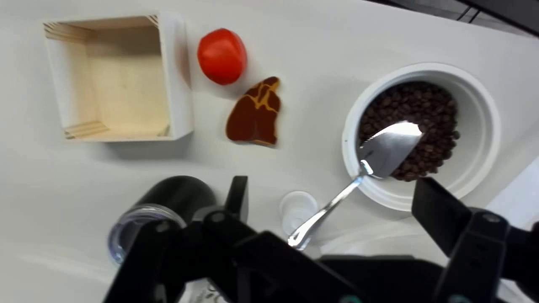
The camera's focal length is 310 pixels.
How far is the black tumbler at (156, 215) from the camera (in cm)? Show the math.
Actual size ≈ 12.9 cm
Edge pixels: (109, 249), (203, 182)
Size in pixels = √((203 − 109)² + (249 − 182)²) = 115 px
Depth = focal length × actual size ÷ size in pixels = 310 × 12.9 ÷ 115 = 34.8 cm
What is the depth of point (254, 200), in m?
0.413
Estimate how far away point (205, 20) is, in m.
0.363
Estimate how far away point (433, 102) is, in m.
0.342
